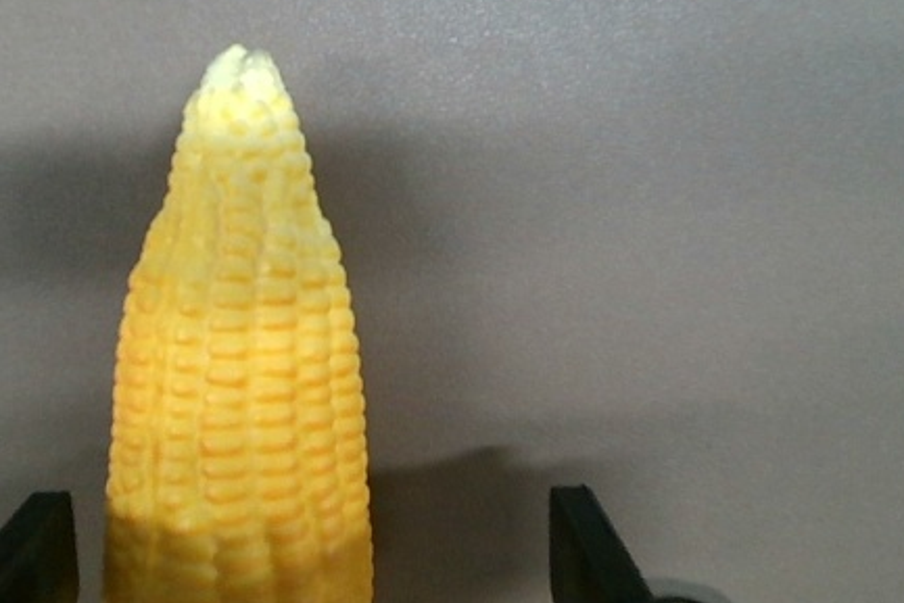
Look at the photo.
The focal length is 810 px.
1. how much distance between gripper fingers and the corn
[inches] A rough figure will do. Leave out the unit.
2
